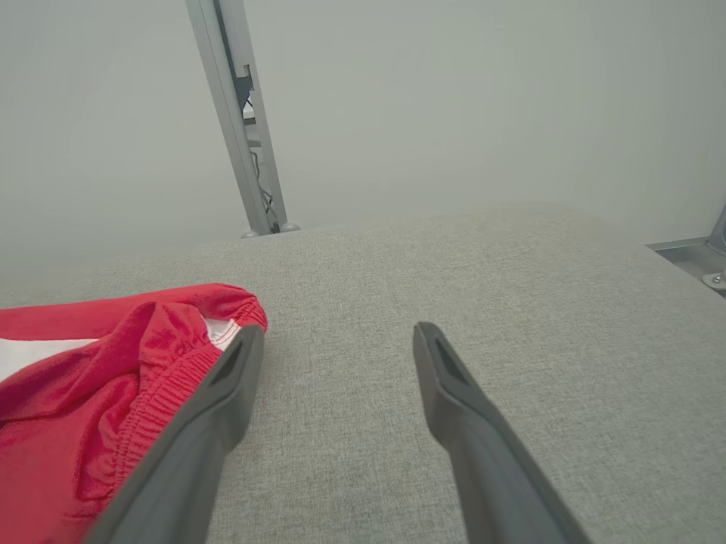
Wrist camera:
What depth does the camera see the pale wall @ column 492, row 99 at? Answer in a sentence.
=> Seen from the camera, the pale wall @ column 492, row 99 lies at a depth of 66.4 centimetres.
What's the camera depth reading for the slim metal post @ column 235, row 113? Answer in a sentence.
=> From the viewpoint of this photo, the slim metal post @ column 235, row 113 is 60.9 centimetres away.
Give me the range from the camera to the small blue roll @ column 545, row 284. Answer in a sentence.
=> This image doesn't seem to have a small blue roll in it.
Length of the straight line joining the surface at column 601, row 267 and the surface at column 277, row 319? Answer in a sentence.
=> As the crow flies, the surface at column 601, row 267 to the surface at column 277, row 319 is 25.9 centimetres.
